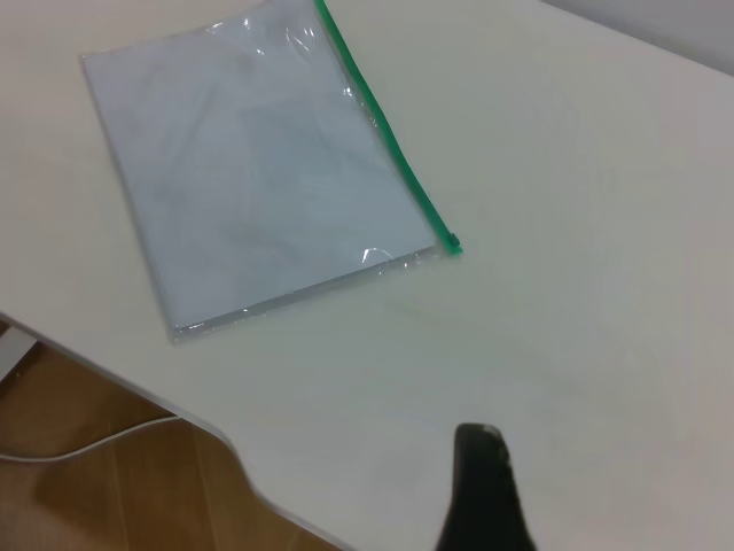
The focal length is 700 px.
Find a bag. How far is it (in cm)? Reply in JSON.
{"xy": [252, 161], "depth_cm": 59.0}
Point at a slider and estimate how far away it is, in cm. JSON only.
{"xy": [452, 243], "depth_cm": 56.3}
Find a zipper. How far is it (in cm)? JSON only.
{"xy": [388, 137], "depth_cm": 61.3}
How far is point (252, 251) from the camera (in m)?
0.544
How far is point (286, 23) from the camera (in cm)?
67.9
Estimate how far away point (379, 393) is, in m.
0.494
